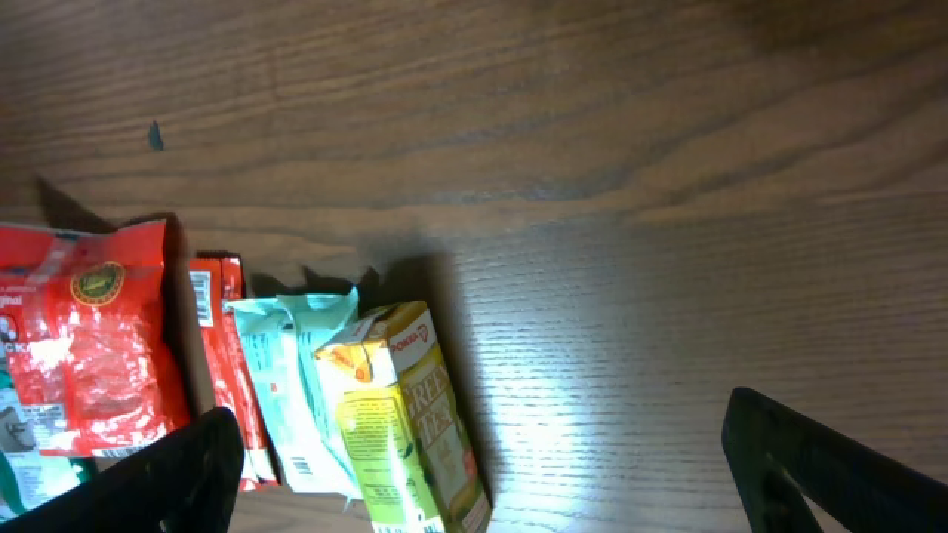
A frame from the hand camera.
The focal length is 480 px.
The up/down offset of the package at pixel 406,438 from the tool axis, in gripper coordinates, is 0.087 metres down.
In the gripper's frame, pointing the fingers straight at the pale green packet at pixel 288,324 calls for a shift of 0.096 metres to the left and 0.063 metres down.
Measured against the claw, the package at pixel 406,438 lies left.
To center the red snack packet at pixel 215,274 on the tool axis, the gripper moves 0.150 metres to the left and 0.051 metres down.
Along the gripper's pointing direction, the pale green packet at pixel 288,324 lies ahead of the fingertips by 0.144 metres.
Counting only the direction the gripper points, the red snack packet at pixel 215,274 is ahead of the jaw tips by 0.180 metres.
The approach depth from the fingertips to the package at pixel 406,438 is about 0.089 metres.
